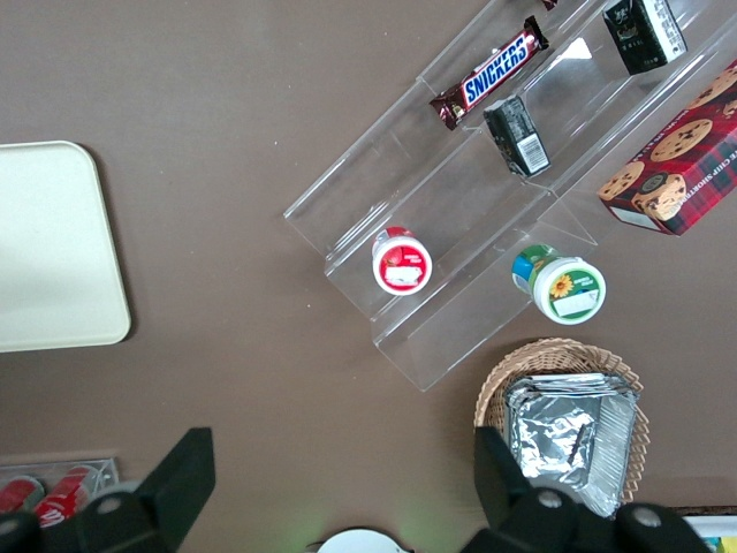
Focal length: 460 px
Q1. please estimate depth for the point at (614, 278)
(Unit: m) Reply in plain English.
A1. The point at (614, 278) lies at roughly 0.614 m from the camera.

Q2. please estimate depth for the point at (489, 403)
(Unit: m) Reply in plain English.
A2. The point at (489, 403) lies at roughly 0.647 m from the camera.

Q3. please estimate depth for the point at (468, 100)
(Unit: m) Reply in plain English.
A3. The point at (468, 100) lies at roughly 0.454 m from the camera.

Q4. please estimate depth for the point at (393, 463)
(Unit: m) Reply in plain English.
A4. The point at (393, 463) lies at roughly 0.677 m from the camera.

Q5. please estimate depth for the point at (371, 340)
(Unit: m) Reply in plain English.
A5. The point at (371, 340) lies at roughly 0.623 m from the camera.

